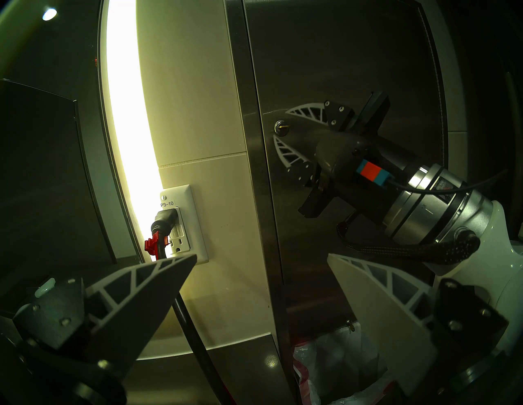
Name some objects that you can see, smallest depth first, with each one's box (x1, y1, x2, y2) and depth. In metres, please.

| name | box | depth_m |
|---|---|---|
| red plastic clip | [145, 231, 169, 260] | 0.202 |
| white wall outlet | [160, 185, 209, 264] | 0.278 |
| clear plastic bag | [294, 322, 393, 405] | 0.520 |

